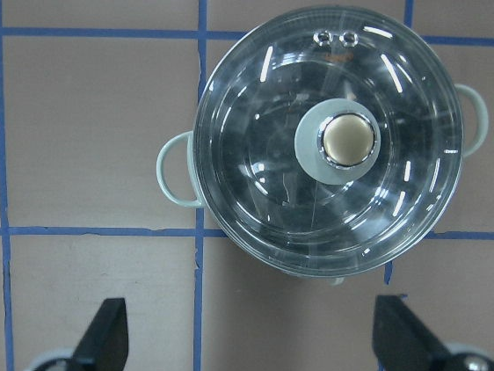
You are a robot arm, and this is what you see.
<question>How wide should I open the fingers to get around the pot at (327,151)?</question>
<answer>23.8 cm</answer>
